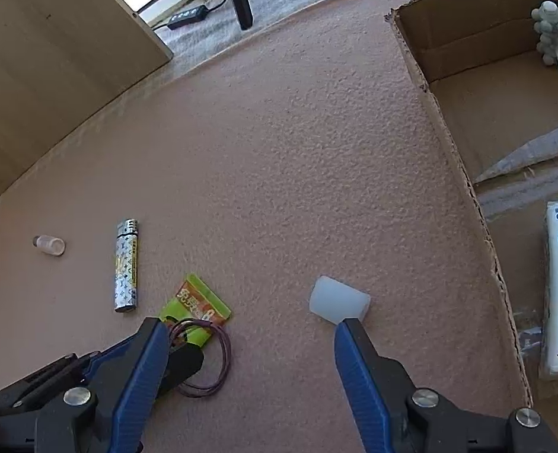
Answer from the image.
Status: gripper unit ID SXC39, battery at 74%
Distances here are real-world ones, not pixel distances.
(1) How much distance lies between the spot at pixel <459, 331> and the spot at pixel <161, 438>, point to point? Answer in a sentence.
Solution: Taking depth into account, the spot at pixel <459, 331> and the spot at pixel <161, 438> are 20.5 centimetres apart.
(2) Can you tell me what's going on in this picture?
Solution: A dark two-fingered gripper is over a brownish surface with a small white block, a green packet, a purple loop, a labelled tube-shaped item and a small whitish piece, beside an open cardboard box.
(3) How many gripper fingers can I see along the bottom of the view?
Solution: There are two gripper fingers.
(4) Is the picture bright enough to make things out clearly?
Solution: Yes, the scene is lit well enough to make out the objects clearly.
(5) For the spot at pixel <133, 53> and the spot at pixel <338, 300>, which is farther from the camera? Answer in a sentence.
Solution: Looking at the spot at pixel <133, 53> and the spot at pixel <338, 300>, the one further back is the spot at pixel <133, 53>.
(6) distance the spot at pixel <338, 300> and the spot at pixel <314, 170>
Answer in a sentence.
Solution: The Euclidean distance from the spot at pixel <338, 300> to the spot at pixel <314, 170> measures 9.0 centimetres.
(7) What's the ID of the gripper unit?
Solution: The gripper unit ID is SXC39.
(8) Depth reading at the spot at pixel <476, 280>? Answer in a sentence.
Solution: The image puts the spot at pixel <476, 280> at a depth of 16.3 centimetres.
